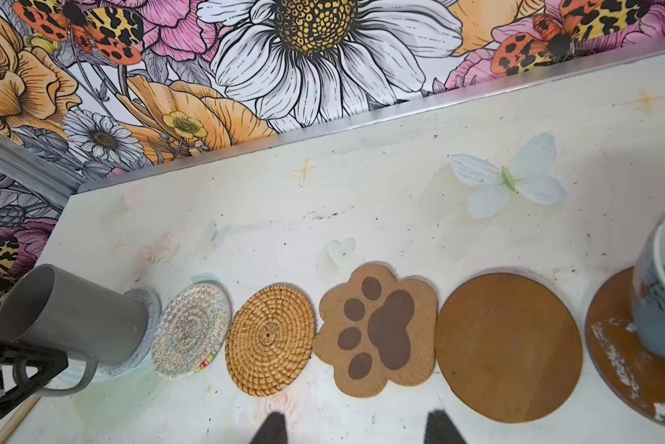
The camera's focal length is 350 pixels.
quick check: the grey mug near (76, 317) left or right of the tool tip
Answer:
Left.
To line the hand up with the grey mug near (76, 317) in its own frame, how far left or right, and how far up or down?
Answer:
0.29 meters left, 0.15 meters down.
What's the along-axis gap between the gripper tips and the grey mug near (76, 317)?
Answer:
Roughly 0.23 meters.
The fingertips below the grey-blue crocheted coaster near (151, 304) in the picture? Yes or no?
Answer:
Yes.
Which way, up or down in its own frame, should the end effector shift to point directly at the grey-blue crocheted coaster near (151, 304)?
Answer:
Down.
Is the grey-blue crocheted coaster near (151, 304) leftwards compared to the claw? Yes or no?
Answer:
Yes.
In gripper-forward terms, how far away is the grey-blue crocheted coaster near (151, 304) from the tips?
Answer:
Roughly 0.31 meters.
